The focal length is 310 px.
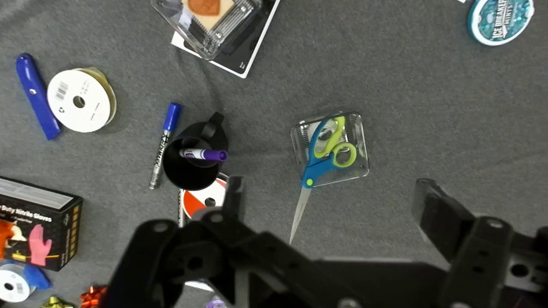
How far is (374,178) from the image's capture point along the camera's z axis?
549 millimetres

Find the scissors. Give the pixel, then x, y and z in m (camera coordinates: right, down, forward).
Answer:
(310, 179), at (0.053, 0.035, 0.458)

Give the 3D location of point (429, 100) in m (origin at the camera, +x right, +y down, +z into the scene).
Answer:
(0.247, -0.087, 0.502)

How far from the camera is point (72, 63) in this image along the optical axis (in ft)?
1.616

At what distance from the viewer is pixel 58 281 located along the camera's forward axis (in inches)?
24.96

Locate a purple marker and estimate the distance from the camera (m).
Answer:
(204, 154), 0.420 m

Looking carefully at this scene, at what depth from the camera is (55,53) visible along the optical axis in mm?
488

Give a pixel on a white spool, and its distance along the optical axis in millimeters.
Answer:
[87, 91], 488 millimeters

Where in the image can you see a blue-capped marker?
(162, 145)

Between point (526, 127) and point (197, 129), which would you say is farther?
point (526, 127)

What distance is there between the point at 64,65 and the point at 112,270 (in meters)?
0.390

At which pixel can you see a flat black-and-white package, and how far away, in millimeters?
[234,60], 469 millimeters

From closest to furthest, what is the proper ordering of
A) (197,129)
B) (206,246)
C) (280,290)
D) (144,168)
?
1. (280,290)
2. (206,246)
3. (197,129)
4. (144,168)

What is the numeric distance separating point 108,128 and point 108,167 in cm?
7.3

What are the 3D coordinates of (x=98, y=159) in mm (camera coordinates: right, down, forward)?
(-306, 8, 547)

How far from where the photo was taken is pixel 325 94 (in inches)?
19.72

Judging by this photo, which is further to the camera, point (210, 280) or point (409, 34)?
point (409, 34)

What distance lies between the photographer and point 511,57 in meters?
0.478

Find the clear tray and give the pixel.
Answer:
(363, 145)

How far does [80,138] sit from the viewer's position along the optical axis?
534mm

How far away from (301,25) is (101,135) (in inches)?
14.75

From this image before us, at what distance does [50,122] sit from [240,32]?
34.9cm

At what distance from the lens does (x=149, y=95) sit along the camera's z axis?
0.508 m
